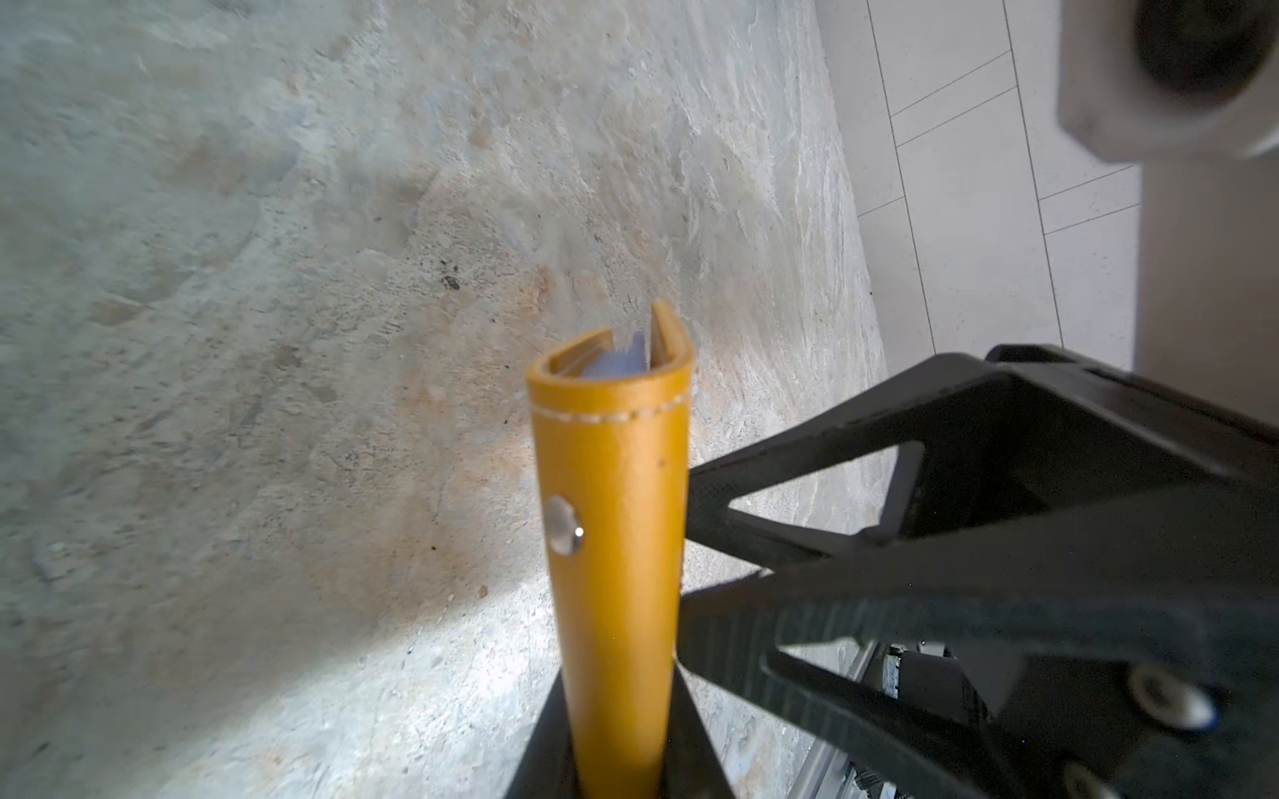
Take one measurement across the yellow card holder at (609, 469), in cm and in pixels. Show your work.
Actual size: about 1.7 cm
Edge pixels: (548, 562), (683, 546)
Apparent size = sqrt((683 - 548)^2 + (562 - 546)^2) = 136 px
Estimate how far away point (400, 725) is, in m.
0.14
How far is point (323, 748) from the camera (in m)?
0.12
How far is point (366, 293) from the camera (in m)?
0.15
